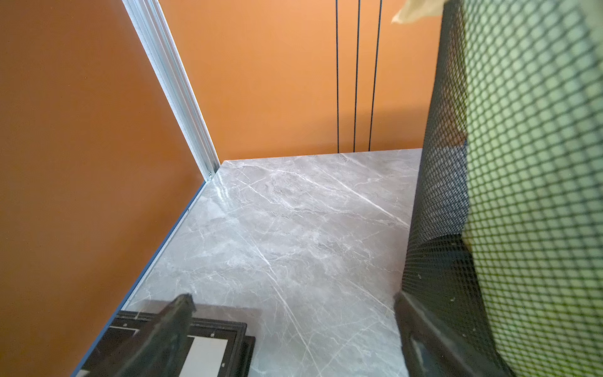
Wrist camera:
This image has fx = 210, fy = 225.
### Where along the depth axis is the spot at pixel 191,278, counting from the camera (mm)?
Around 303 millimeters

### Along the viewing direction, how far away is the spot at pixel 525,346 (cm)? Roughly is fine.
Around 11 centimeters

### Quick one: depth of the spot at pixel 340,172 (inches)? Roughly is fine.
Around 17 inches

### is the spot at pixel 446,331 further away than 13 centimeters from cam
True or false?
False

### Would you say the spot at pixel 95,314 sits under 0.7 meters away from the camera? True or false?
True

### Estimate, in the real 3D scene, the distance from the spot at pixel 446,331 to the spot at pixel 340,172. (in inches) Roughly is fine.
Around 15 inches

